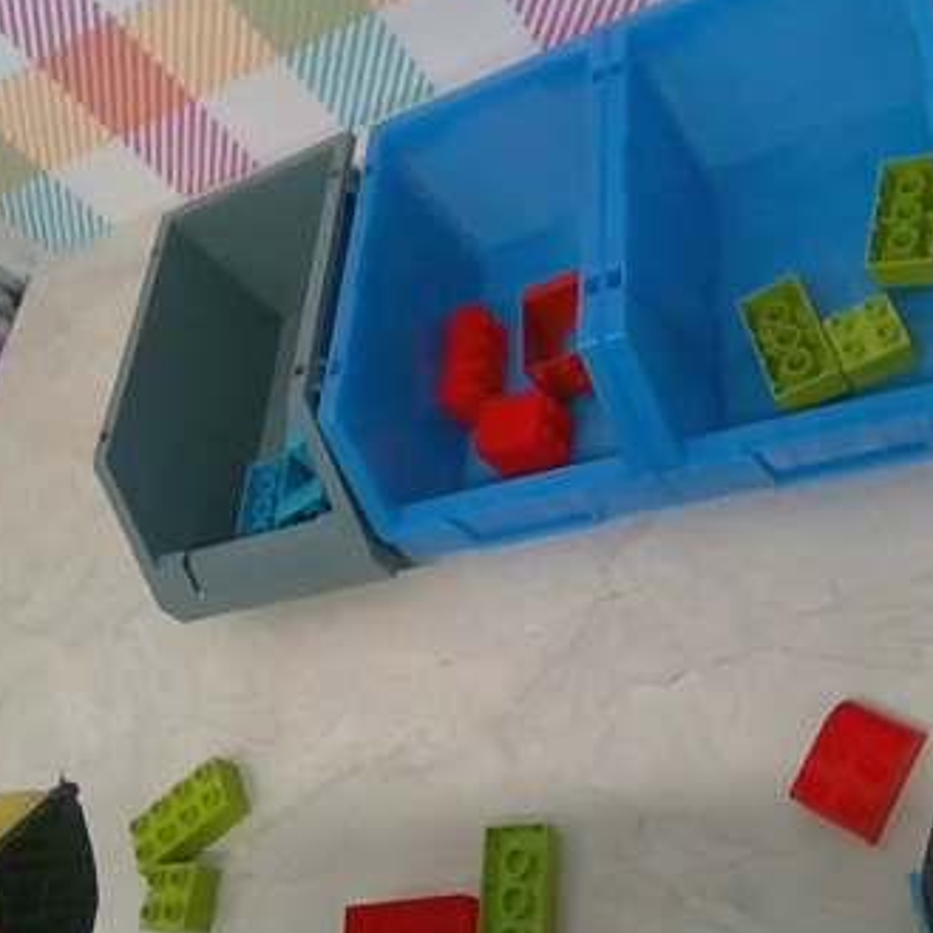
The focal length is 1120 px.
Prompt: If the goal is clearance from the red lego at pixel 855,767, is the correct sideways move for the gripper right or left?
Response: left

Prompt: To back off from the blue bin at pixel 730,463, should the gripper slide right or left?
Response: left

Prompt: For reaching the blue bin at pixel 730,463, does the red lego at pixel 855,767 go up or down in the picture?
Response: up

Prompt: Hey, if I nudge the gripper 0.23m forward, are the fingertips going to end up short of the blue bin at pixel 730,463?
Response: yes

